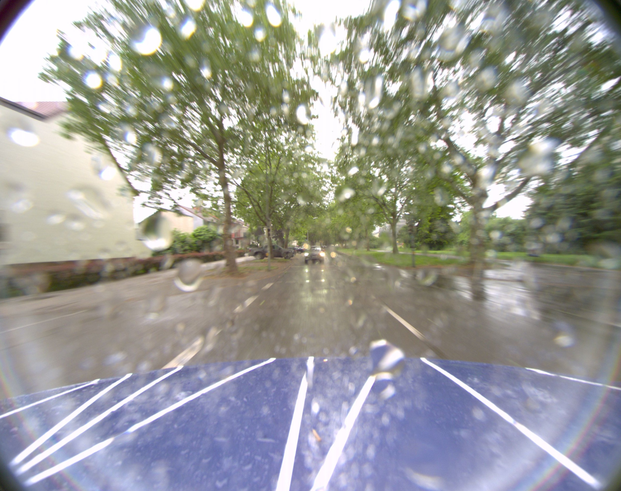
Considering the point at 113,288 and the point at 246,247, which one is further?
the point at 246,247

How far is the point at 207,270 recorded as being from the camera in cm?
1599

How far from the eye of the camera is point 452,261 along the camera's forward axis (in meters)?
16.6

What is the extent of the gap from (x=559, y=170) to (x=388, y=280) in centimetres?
1727

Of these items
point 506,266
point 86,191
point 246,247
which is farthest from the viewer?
point 246,247

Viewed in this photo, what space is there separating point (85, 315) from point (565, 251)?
35016 mm

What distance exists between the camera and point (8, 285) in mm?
8349

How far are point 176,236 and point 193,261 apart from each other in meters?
8.16

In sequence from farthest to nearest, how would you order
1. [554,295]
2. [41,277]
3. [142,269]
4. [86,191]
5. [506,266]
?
[86,191] → [142,269] → [506,266] → [41,277] → [554,295]

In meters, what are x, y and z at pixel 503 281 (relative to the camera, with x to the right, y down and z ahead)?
(8.44, 1.46, 9.63)

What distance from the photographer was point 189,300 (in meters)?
7.63

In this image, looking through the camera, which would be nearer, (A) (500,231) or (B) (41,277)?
(B) (41,277)

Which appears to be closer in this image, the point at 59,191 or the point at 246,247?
the point at 59,191

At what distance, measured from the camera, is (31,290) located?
8.71 metres

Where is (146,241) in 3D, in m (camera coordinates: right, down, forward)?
(-17.07, -0.67, 22.45)

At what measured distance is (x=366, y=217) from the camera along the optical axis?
108ft

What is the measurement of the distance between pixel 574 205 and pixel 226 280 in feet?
104

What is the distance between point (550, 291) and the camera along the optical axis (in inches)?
295

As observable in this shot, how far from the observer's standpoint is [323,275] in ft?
42.9

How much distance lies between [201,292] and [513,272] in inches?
591

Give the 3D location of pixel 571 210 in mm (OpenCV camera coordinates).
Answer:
(24519, -3532, 20579)

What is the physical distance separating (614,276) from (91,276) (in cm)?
2395

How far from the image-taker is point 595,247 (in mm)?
19630
